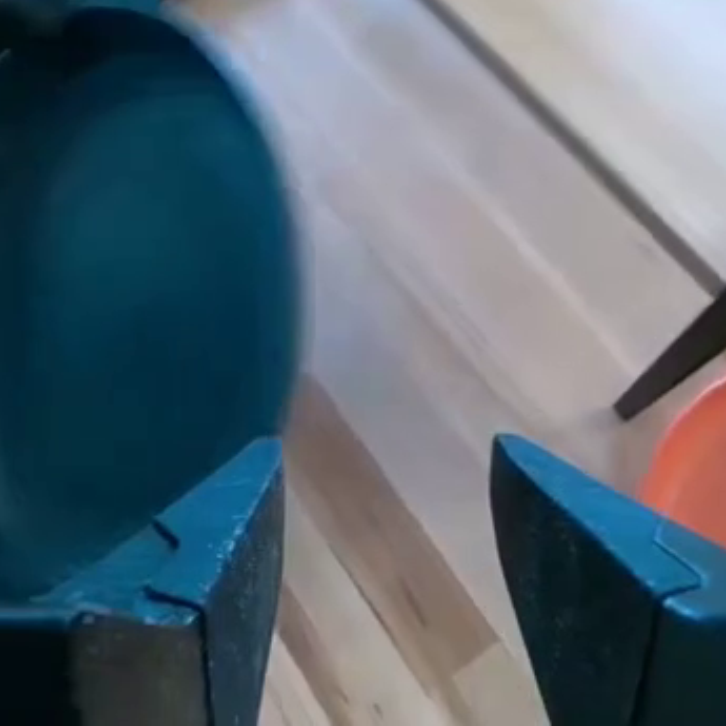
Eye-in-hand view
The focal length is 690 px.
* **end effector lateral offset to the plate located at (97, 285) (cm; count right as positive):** -9
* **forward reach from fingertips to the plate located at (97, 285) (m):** 0.12
